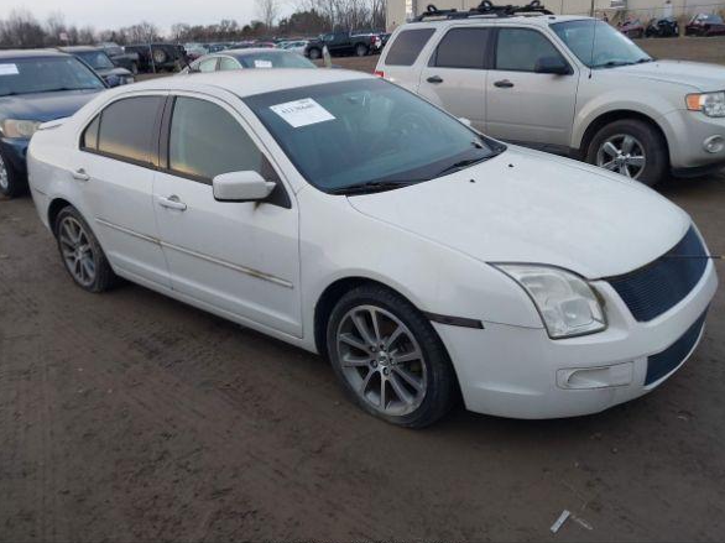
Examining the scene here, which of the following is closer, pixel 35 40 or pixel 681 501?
pixel 681 501

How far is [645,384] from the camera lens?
2.84m

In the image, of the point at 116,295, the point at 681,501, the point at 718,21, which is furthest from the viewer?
the point at 718,21

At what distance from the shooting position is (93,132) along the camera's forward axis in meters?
4.73

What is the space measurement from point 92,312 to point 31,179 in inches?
54.8

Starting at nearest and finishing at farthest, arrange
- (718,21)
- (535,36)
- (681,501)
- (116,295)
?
(681,501) → (116,295) → (535,36) → (718,21)

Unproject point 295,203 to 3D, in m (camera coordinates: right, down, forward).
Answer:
(-0.34, -0.35, 3.33)

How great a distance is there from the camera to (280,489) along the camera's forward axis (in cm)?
288

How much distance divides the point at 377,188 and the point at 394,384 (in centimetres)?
99

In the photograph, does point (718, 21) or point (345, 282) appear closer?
point (345, 282)

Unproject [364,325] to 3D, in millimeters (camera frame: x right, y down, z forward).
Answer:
(9, 268, 3209)

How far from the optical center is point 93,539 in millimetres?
2689

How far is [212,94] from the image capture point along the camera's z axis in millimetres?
3857

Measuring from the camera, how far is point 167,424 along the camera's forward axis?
341 cm

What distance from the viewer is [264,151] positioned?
3487 mm

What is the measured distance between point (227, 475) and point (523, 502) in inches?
52.0

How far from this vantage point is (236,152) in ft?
12.0

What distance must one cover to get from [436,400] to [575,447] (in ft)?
2.24

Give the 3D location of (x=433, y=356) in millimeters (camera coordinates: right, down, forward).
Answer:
(318, 382, 2914)

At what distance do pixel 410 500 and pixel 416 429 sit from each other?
0.47 metres

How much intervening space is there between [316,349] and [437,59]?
562 centimetres

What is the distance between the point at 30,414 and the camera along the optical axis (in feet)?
11.8

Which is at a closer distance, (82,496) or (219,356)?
(82,496)
